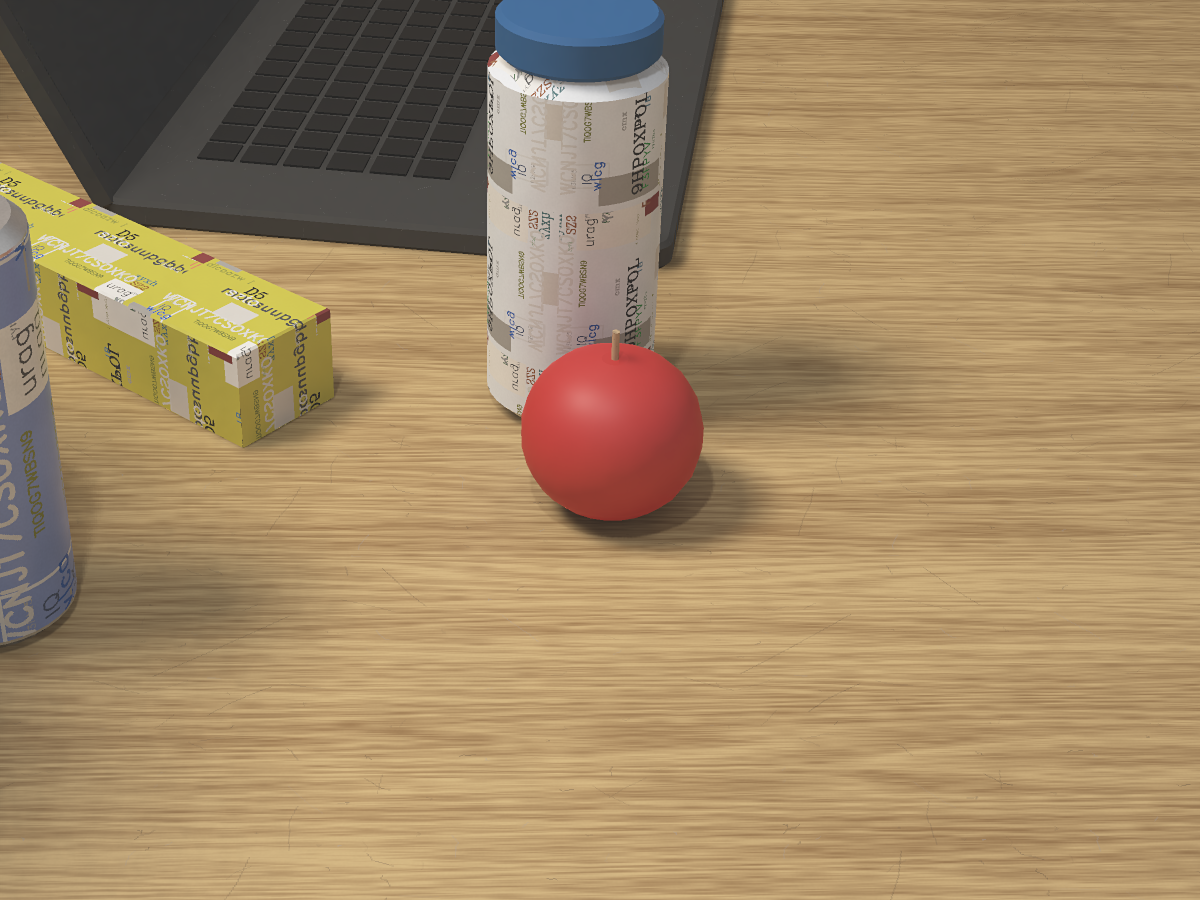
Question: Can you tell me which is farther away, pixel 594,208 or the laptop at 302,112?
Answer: That would be the laptop at 302,112.

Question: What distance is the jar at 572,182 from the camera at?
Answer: Roughly 0.665 meters from the viewpoint.

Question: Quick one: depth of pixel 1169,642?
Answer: It's 0.632 meters away.

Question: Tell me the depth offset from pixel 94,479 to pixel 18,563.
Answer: Estimated -0.093 meters.

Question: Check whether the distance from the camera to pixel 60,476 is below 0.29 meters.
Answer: No.

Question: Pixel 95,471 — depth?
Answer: That's 0.693 meters.

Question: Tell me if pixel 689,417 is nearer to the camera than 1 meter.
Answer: Yes.

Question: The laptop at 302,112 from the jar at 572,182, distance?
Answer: roughly 0.292 meters

